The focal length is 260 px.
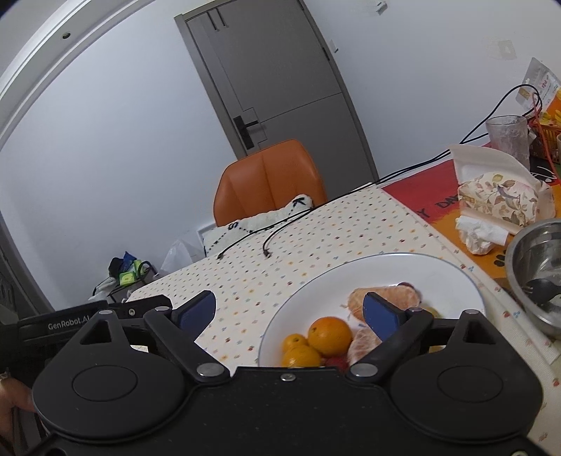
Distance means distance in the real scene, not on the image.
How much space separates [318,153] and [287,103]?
40.6 centimetres

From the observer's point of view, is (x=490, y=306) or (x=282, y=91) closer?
(x=490, y=306)

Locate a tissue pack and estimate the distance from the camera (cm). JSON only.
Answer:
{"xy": [498, 202], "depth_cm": 25.2}

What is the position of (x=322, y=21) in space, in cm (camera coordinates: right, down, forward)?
(21.7, -137.2, 129.4)

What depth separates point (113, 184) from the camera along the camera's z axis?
163.9cm

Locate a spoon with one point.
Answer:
[545, 290]

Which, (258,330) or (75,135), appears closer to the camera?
(258,330)

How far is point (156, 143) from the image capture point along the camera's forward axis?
159.1 cm

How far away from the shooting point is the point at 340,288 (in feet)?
0.943

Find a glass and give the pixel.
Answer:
(508, 137)

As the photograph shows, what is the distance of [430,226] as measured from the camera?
347mm

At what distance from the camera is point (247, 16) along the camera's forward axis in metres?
1.337

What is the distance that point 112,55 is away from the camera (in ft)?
4.200

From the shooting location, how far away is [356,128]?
1700 mm

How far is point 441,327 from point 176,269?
179.1 cm

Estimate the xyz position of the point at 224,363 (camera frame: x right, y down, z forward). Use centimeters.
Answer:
(-7.8, 15.9, 28.2)

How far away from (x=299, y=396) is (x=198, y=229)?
1905 millimetres

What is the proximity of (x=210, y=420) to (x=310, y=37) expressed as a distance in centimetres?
196.9

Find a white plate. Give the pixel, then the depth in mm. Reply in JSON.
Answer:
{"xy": [414, 270], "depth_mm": 248}

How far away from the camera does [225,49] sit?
4.641 ft

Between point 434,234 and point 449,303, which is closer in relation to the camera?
point 449,303
